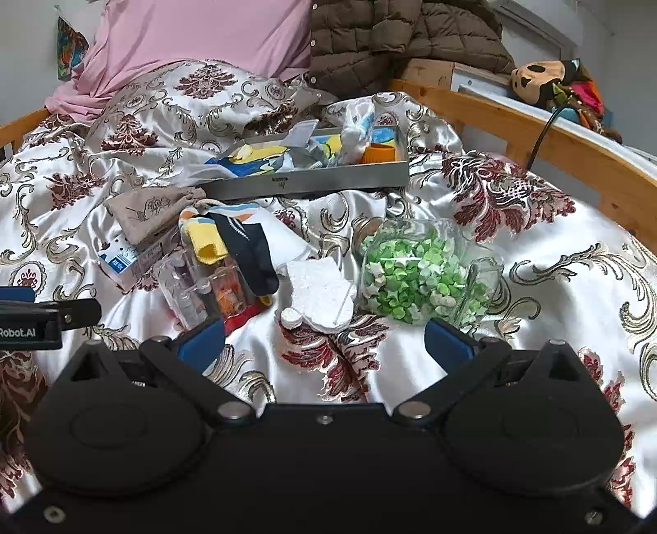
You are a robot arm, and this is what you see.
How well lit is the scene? Brightly and fairly evenly lit
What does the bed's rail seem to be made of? Wood
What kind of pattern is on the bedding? It has dark red floral motifs and curling gold-brown scrolls on a pale, shiny background.
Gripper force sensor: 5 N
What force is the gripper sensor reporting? The gripper force sensor is reporting 5 N.
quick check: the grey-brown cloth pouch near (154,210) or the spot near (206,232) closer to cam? the spot near (206,232)
